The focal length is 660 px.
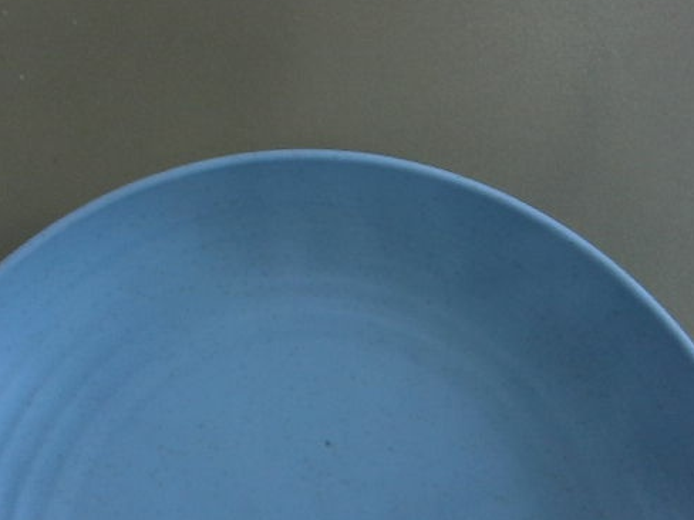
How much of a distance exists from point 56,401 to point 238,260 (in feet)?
0.20

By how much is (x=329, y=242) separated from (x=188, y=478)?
75 millimetres

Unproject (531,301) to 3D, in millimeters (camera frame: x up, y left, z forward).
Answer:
(-11, -48, 174)

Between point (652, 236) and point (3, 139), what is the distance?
0.20 metres

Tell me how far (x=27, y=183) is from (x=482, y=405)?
14.9cm

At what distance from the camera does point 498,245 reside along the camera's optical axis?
171 mm

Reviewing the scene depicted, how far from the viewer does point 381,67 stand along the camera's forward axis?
0.661 feet

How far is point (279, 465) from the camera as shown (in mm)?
178

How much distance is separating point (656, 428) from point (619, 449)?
11 millimetres

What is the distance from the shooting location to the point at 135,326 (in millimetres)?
178

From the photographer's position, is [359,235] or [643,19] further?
[643,19]

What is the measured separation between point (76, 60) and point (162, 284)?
82mm

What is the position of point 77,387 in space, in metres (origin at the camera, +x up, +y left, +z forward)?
(-0.035, 0.073, 0.176)

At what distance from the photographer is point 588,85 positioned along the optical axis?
20.0cm

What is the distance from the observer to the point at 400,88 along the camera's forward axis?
0.20 metres

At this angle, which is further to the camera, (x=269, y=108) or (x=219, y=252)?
(x=269, y=108)

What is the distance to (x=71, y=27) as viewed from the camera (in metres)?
0.20

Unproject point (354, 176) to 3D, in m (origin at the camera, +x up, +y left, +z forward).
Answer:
(0.021, -0.002, 0.168)

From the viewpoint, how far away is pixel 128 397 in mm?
179

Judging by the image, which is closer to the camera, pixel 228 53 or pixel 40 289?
pixel 40 289

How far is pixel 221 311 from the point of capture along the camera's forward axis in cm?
18.1
